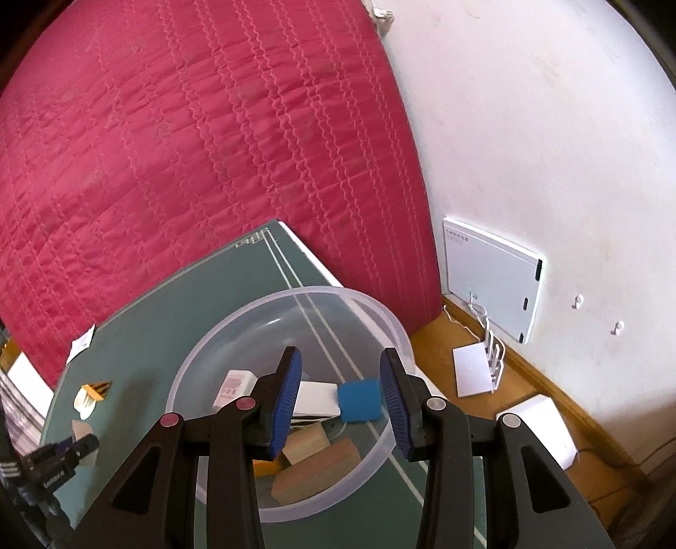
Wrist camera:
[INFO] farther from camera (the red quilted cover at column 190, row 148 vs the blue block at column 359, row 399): the red quilted cover
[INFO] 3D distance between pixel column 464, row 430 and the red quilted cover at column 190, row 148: 717mm
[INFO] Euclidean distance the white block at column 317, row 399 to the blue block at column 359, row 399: 31mm
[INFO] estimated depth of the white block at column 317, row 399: 178mm
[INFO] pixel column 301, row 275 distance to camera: 375mm
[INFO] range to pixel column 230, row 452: 55mm
